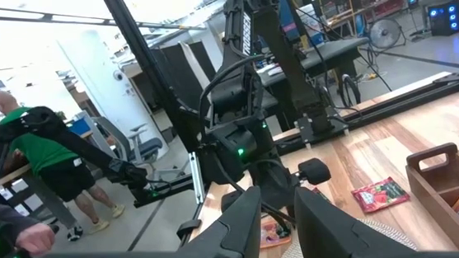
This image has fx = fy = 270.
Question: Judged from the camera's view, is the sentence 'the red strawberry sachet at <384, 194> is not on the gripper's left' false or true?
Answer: true

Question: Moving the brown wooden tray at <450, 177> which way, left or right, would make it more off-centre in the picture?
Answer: right

